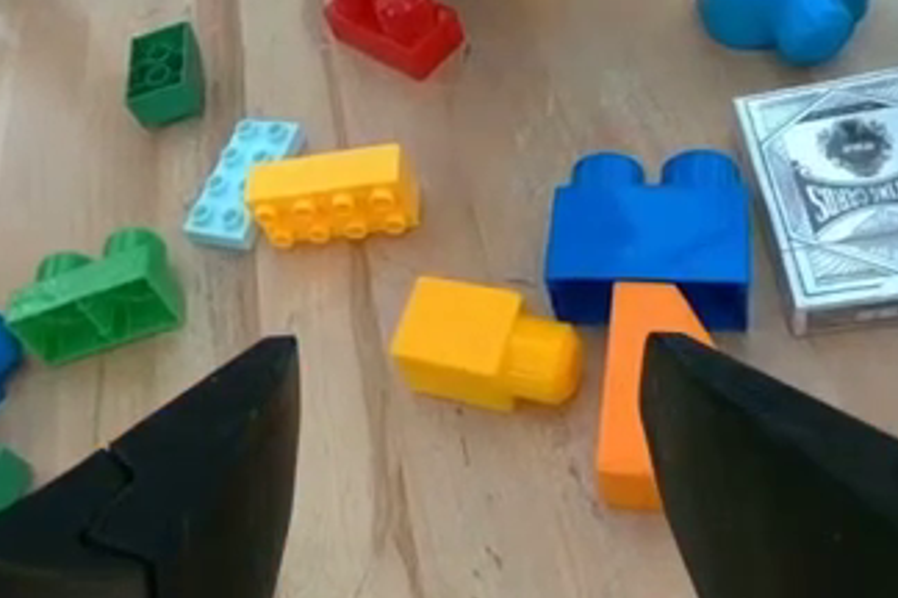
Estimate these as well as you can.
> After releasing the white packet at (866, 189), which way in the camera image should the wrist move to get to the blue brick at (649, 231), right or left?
left
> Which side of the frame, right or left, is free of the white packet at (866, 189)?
left
